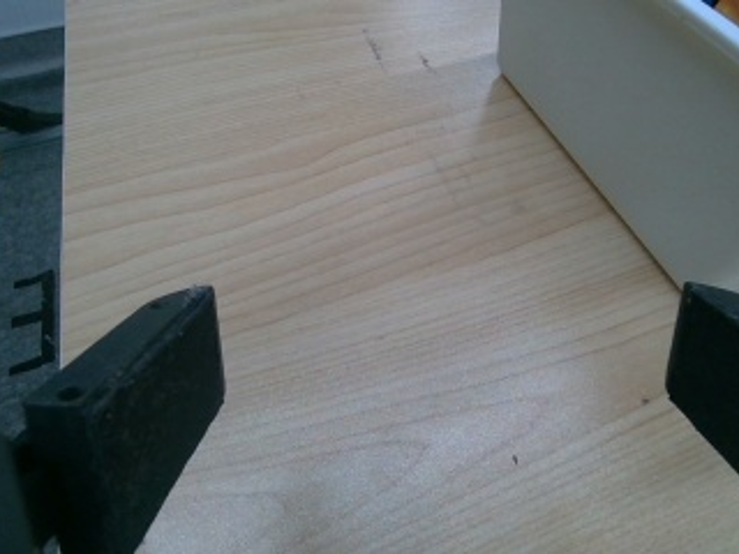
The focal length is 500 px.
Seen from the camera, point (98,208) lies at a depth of 20.5 centimetres.
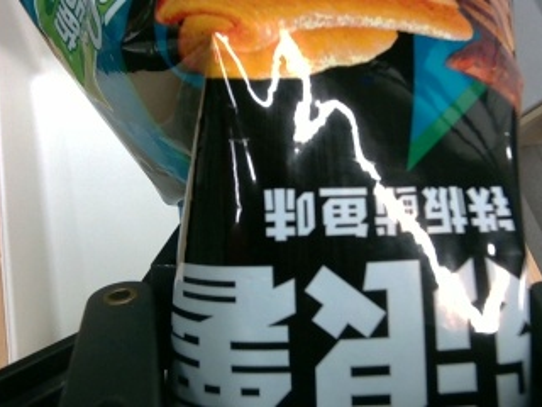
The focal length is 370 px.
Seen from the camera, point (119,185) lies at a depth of 29.0 centimetres.
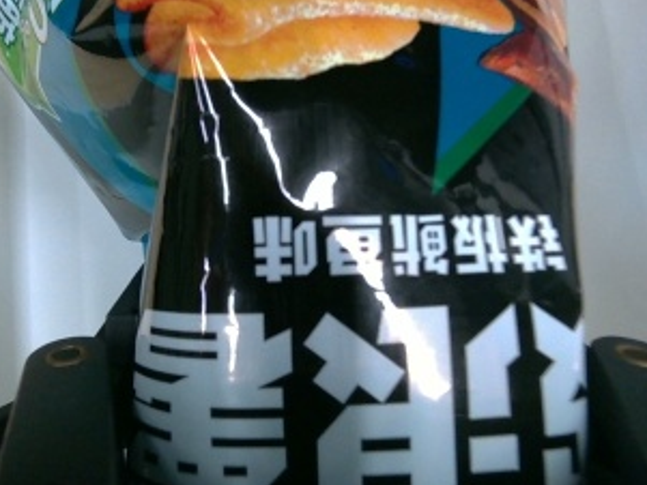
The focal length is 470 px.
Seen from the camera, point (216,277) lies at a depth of 5.9 centimetres.
